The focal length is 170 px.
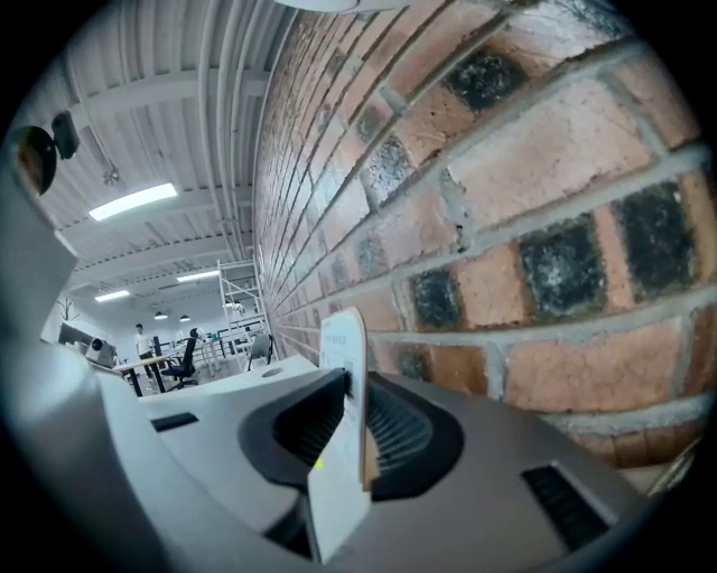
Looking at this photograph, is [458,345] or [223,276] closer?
[458,345]

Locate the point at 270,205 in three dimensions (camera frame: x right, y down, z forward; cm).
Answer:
(-39.1, -35.4, 67.2)

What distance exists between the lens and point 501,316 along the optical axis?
8.3 centimetres

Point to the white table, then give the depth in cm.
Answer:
(263, 372), 38.0 cm

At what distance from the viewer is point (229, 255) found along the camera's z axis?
343.1 cm

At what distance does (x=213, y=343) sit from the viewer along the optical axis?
3.287 m

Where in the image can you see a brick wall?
[538,223]

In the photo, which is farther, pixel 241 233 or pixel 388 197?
pixel 241 233

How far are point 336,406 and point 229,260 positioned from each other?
4.845m

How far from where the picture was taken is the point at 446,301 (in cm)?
11.4

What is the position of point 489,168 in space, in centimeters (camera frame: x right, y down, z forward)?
(7.5, -6.6, 7.1)

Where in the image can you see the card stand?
[340,459]

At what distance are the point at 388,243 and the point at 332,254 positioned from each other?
116mm

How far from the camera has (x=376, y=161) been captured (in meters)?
0.139

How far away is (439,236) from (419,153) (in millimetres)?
65

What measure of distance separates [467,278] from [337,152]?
21.2 cm

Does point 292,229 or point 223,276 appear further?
point 223,276

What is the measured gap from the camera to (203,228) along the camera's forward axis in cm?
261.4

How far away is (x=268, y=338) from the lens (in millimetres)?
1201

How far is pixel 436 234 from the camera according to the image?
111 mm
